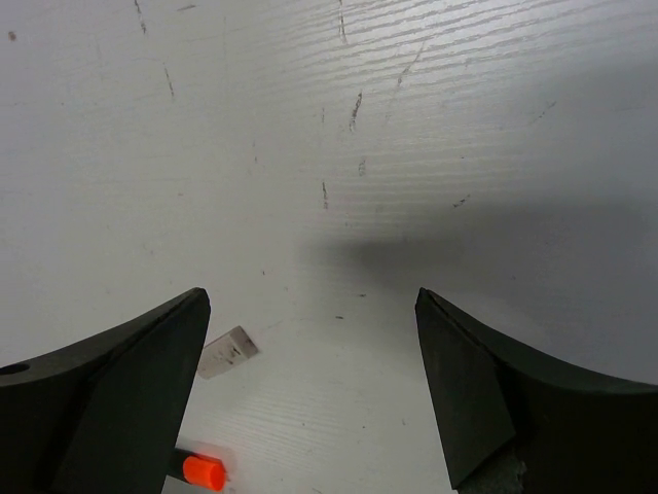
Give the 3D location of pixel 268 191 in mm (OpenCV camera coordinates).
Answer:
(-32, -32, 211)

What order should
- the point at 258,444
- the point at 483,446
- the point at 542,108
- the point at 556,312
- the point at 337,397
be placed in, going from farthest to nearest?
the point at 258,444 → the point at 337,397 → the point at 556,312 → the point at 542,108 → the point at 483,446

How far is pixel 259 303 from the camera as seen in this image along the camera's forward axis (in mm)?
246

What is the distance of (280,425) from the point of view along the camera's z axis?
28.6 centimetres

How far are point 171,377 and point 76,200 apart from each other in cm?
23.1

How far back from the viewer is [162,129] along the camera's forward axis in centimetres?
22.5

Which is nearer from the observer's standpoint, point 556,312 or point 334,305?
point 556,312

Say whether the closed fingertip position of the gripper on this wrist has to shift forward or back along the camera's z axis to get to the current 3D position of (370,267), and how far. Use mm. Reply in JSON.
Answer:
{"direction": "forward", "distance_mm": 53}

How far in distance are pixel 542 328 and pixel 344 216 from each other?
0.103 m

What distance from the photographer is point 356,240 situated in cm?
20.0

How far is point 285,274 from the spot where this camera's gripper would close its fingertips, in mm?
81

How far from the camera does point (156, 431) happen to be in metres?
0.105

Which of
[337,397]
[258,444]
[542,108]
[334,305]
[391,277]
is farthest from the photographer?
[258,444]

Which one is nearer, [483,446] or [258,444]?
[483,446]

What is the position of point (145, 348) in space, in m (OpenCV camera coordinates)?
(-0.045, 0.023, 0.098)

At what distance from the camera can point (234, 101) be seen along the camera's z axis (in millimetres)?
198

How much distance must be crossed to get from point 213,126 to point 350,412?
185 millimetres

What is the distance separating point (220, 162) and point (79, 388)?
0.163m

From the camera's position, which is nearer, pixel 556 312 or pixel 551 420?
pixel 551 420

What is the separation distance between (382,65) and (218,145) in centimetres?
9.7

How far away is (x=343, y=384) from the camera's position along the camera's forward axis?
243 mm

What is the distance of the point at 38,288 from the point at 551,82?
1.374ft

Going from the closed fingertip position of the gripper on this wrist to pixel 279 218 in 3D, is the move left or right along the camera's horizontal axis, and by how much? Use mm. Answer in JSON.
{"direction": "left", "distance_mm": 20}

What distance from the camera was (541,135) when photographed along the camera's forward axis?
148 mm

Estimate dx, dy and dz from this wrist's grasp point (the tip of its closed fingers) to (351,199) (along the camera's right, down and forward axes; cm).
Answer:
(1.7, -4.2, 4.3)

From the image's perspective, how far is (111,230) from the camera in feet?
0.924

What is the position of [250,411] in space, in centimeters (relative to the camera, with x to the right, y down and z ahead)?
(-5.8, 11.6, 29.5)
